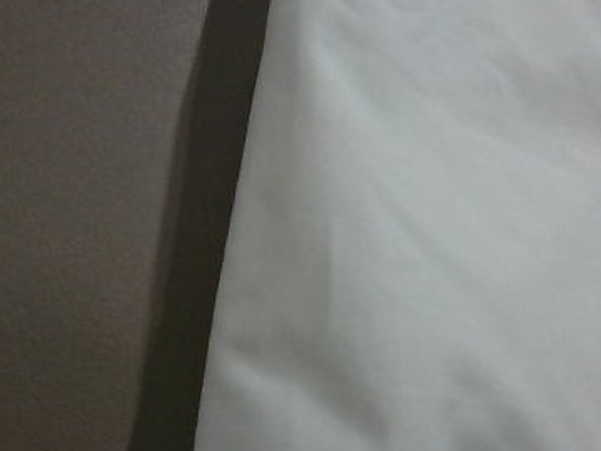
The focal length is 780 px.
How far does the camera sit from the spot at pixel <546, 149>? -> 22.6 centimeters
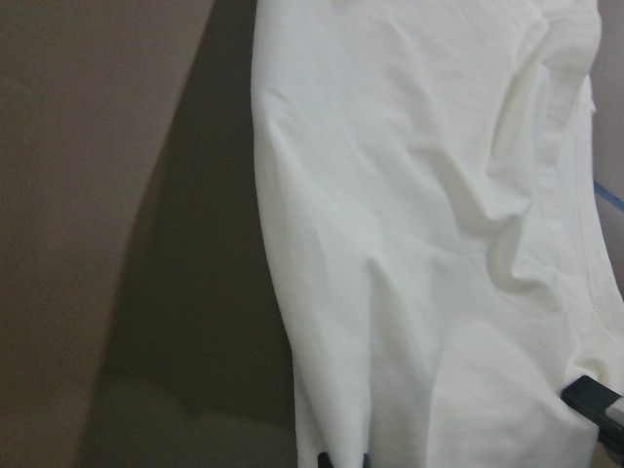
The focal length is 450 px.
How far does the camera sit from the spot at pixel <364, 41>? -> 27.6 centimeters
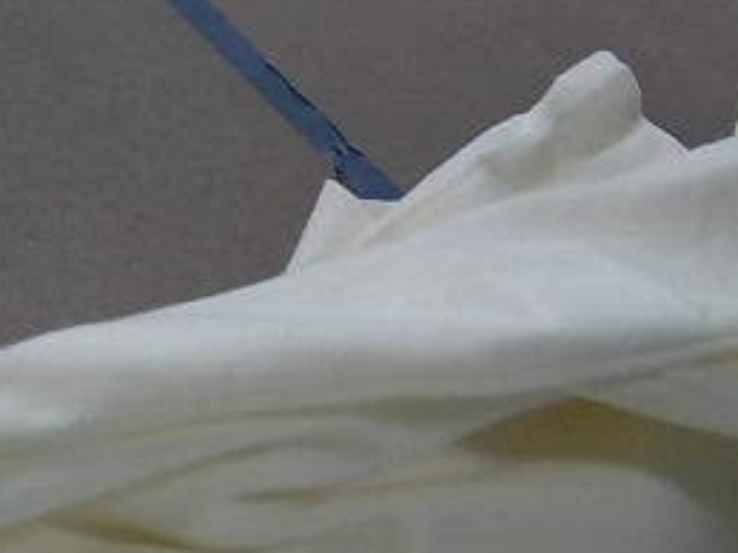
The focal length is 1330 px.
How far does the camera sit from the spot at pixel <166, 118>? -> 32.6 centimeters
